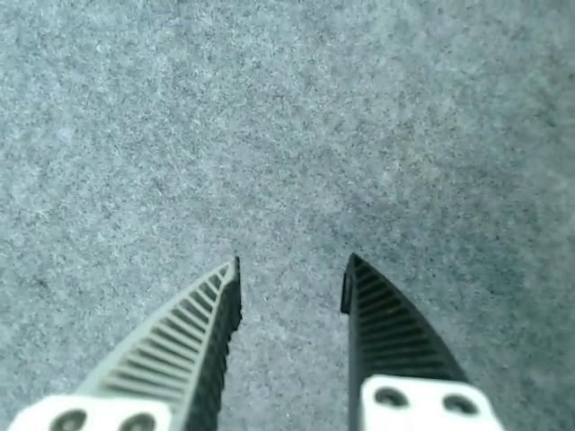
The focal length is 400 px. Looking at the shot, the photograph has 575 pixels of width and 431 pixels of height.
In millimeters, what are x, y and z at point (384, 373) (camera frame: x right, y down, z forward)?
(20, 32, 84)

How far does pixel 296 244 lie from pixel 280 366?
0.206 ft

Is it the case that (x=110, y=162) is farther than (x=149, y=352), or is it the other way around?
(x=110, y=162)

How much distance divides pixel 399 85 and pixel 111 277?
178mm

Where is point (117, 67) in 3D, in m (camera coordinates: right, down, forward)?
(-0.088, -0.078, 0.212)

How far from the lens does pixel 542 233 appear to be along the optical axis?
19.9 centimetres

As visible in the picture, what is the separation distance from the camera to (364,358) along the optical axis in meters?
0.088

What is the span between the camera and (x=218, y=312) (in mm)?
103

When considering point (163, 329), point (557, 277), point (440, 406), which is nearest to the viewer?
point (440, 406)

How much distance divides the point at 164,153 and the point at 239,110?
0.146 feet

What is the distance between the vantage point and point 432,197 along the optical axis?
20.2 centimetres

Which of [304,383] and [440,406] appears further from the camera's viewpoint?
[304,383]

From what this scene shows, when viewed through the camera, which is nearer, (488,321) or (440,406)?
(440,406)

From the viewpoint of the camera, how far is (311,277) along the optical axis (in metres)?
0.206

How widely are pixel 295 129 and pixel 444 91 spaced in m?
0.076

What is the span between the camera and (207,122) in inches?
8.25

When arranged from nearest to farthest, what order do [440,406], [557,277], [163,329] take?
[440,406]
[163,329]
[557,277]

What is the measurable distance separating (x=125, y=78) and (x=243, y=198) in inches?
3.47

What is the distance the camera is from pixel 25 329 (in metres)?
0.218

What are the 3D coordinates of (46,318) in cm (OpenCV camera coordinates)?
(-12.8, 5.4, 21.8)

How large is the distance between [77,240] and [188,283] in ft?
0.207

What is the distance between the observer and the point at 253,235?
20.8cm

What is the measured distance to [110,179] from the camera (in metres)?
0.213
